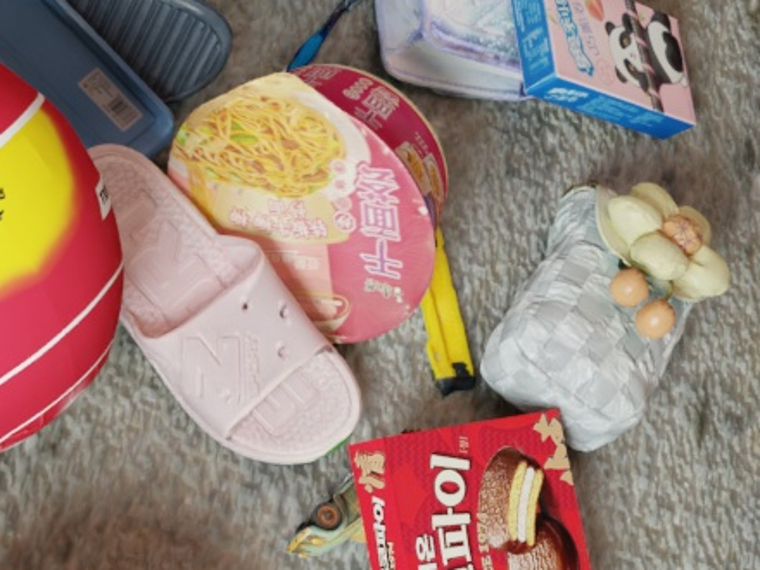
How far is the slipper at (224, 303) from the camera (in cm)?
94.9
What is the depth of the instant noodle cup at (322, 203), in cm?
97.3
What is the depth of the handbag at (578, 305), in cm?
100.9
